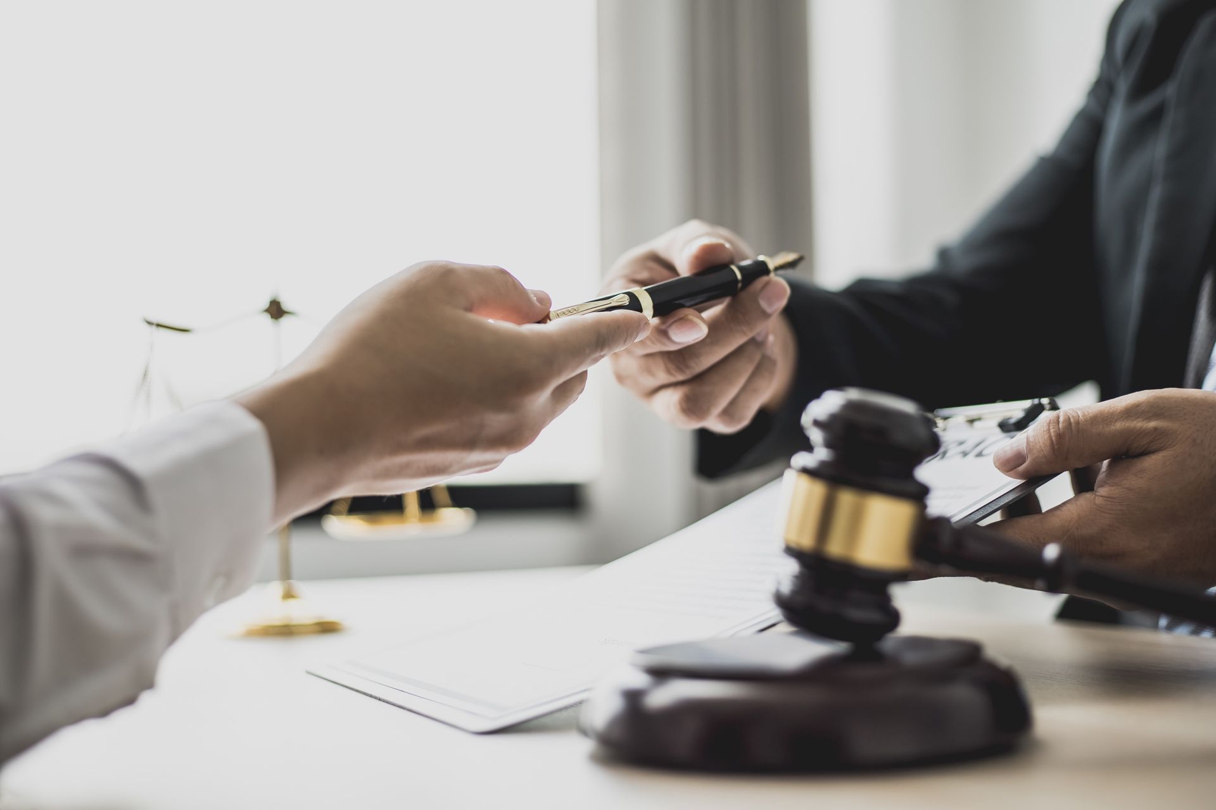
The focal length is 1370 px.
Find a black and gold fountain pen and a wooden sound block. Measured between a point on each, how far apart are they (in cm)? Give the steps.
Black and gold fountain pen: at (687, 288), depth ≈ 65.9 cm
Wooden sound block: at (806, 705), depth ≈ 40.0 cm
Gap in the image plane ≈ 14.6 cm
Depth gap = 65.9 - 40.0 = 25.9 cm
Total distance = √(gap in the image plane² + depth gap²) = √(14.6² + 25.9²) = 29.7 cm
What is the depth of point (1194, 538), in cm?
54.7
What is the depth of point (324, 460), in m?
0.469
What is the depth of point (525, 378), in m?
0.500
